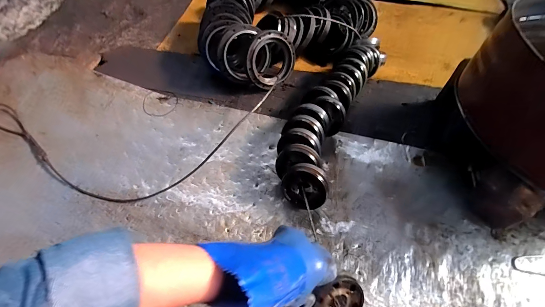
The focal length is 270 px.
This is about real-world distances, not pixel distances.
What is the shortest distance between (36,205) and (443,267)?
3.561 feet

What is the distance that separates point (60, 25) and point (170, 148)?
3.300ft

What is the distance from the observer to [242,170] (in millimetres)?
791

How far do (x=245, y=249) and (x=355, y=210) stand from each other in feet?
1.607

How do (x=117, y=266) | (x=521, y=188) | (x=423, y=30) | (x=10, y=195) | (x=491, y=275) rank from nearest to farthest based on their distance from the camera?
(x=117, y=266) → (x=521, y=188) → (x=491, y=275) → (x=10, y=195) → (x=423, y=30)

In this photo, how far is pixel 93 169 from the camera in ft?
2.538

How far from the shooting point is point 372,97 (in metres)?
0.938

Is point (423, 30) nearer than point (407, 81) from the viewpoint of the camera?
No

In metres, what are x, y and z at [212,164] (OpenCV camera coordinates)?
(-0.182, 0.032, 0.797)

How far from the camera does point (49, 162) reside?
76.8 centimetres

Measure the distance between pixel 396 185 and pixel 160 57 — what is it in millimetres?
996

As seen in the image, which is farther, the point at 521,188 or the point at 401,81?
the point at 401,81

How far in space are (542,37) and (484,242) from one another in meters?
0.509

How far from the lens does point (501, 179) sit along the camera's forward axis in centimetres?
61.9

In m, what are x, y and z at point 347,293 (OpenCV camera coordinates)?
(0.159, 0.295, 0.561)

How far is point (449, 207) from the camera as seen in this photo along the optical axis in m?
0.705

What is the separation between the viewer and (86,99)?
0.872m

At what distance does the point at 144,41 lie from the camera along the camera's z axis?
1.148 meters

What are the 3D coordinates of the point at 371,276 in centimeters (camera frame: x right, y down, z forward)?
(23.6, 29.1, 63.0)

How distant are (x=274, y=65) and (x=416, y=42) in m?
0.635

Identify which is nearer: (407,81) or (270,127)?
(270,127)

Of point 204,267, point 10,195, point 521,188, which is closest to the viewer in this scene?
point 204,267

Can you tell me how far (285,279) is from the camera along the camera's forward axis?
0.950 ft
